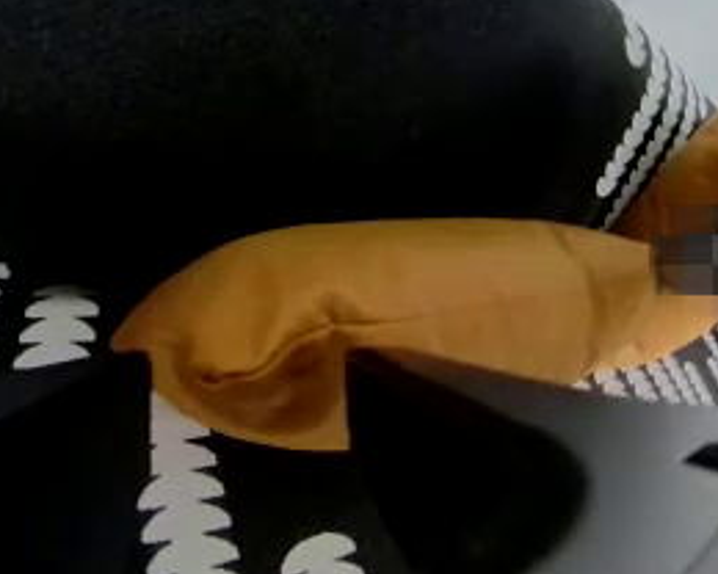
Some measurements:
Relative to the spot at pixel (9, 92), the spot at pixel (34, 357) is further back by 8.2 cm.
The spot at pixel (9, 92) lies at a distance from the spot at pixel (23, 327) of about 15.1 cm.
Seen from the camera, the spot at pixel (285, 45) lies at a depth of 17.4 cm.
The distance from the camera to the spot at pixel (288, 42) is 17.4 cm.
